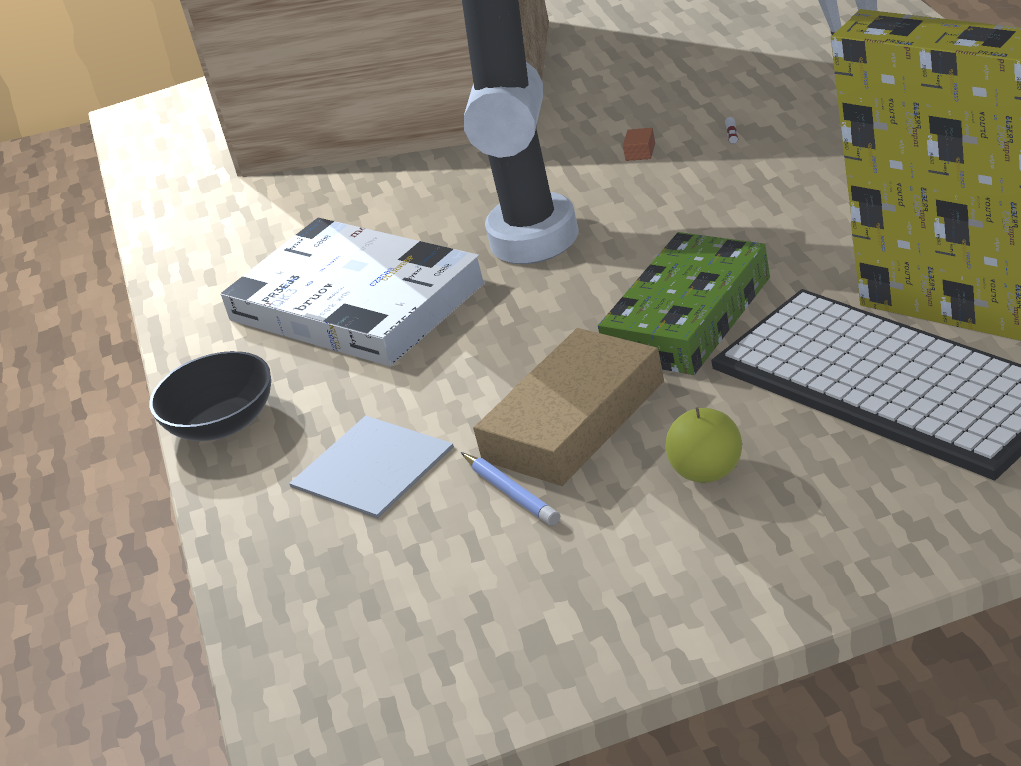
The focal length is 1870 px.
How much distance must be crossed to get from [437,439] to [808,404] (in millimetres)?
334

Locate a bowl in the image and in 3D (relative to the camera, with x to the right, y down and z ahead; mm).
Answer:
[211,395], at (-291, 12, 1823)

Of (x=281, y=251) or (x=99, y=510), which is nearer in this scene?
(x=281, y=251)

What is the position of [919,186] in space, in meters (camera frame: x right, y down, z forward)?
(0.353, -0.170, 1.613)

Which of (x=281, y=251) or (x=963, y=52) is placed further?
(x=281, y=251)

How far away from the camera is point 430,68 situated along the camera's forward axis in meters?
2.11

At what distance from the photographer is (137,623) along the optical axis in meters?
2.72

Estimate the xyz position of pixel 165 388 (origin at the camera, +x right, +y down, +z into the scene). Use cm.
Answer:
(-33.3, 0.5, 180.4)

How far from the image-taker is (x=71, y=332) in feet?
11.28

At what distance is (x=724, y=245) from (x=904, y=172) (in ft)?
0.75

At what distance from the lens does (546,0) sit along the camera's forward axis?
2.44 meters

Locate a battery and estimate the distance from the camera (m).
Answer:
(731, 130), 2.036 m

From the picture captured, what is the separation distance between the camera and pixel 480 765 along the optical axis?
1.37m

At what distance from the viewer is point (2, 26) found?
4.04 m

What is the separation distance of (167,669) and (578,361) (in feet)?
3.81

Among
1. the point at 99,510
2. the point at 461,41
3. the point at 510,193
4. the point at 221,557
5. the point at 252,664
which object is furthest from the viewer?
the point at 99,510

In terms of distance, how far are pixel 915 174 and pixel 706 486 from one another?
32.6cm

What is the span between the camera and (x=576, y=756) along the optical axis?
1.39 meters

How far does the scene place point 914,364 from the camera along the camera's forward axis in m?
1.62
